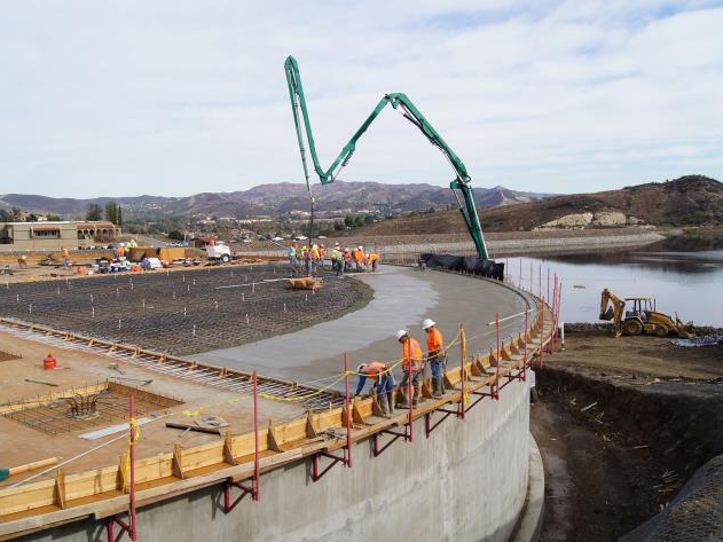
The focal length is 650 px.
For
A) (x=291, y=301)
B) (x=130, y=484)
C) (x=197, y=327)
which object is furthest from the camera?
(x=291, y=301)

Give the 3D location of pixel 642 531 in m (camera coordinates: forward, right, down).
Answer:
(13.04, 5.67, 5.25)

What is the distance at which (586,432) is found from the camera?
982 inches

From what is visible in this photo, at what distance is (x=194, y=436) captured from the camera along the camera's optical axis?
10210 mm

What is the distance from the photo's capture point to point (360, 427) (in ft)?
35.2

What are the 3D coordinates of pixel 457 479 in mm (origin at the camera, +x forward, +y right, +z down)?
(13933, 2068, 4481)

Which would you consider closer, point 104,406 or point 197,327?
point 104,406

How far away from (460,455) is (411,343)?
368 cm

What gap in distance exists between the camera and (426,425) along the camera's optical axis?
12522 mm

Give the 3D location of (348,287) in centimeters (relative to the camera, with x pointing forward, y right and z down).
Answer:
(3276, -63, 81)

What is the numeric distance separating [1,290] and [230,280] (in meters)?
11.1

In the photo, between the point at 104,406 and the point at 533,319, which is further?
the point at 533,319

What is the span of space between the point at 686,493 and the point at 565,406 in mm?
14365

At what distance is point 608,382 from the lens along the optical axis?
2732 centimetres

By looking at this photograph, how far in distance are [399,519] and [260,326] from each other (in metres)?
11.1

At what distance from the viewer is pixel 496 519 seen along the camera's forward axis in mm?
16234

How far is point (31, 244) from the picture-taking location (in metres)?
72.8

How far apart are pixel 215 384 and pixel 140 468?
5.76m

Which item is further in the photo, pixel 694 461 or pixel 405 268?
pixel 405 268

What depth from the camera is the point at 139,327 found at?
21.5 meters

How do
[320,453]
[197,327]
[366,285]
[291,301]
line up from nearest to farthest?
[320,453] → [197,327] → [291,301] → [366,285]

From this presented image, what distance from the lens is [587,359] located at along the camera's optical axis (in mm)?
31877

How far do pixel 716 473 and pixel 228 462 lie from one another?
9791 mm
